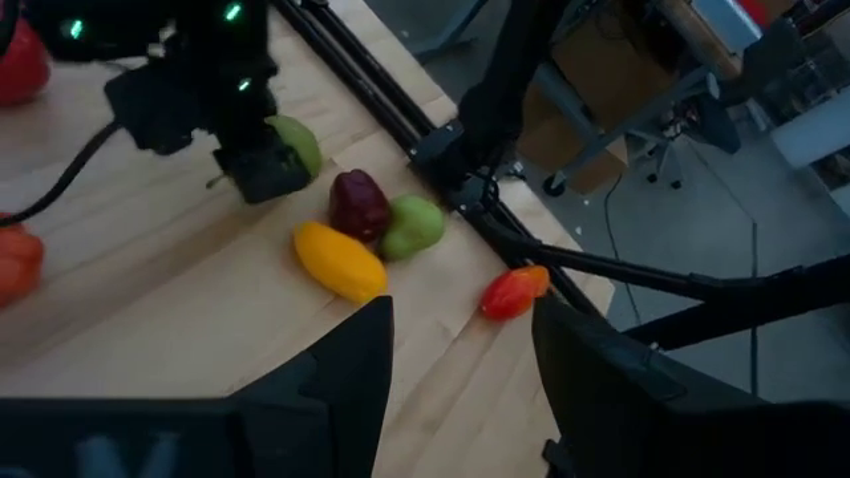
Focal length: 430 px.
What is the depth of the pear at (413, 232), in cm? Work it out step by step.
Physical span ≈ 7.4 cm
Opposite edges: (407, 257), (422, 198)
Span in pixels = √((422 - 407)² + (257 - 198)²) = 61 px
Distance from the camera = focal length · physical span / span in pixels = 430 · 7.4 / 61 = 52.2 cm
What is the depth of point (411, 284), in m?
0.542
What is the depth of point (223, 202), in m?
0.453
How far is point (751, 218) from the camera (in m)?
4.060
